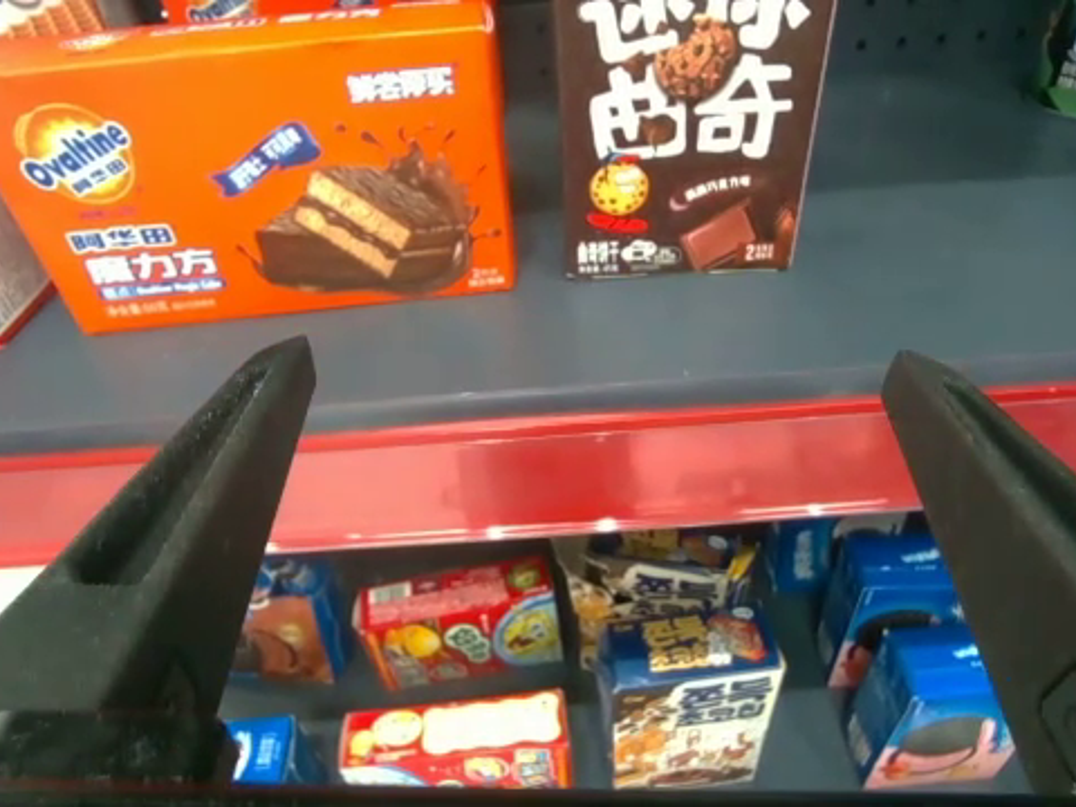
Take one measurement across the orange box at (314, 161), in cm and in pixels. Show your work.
Real span ≈ 16.8 cm
Endpoints: (0, 191), (502, 144)
Span in pixels = √((502 - 0)² + (191 - 144)²) = 504 px
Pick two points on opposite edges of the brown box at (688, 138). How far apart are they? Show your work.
Real span ≈ 8.3 cm
Endpoints: (563, 138), (810, 138)
Span in pixels = 810 - 563 = 247 px
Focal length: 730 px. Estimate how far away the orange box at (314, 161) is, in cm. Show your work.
Depth = focal length · real span / span in pixels = 730 · 16.8 / 504 = 24.3 cm
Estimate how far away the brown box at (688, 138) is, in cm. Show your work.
Depth = focal length · real span / span in pixels = 730 · 8.3 / 247 = 24.5 cm
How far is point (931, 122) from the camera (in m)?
0.364
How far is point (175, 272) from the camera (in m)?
0.263
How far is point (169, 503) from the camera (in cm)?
9.0
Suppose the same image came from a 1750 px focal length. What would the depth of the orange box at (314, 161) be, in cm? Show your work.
Depth = focal length · real span / span in pixels = 1750 · 16.8 / 504 = 58.3 cm
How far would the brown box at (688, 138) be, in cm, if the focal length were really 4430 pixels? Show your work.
Depth = focal length · real span / span in pixels = 4430 · 8.3 / 247 = 148.9 cm
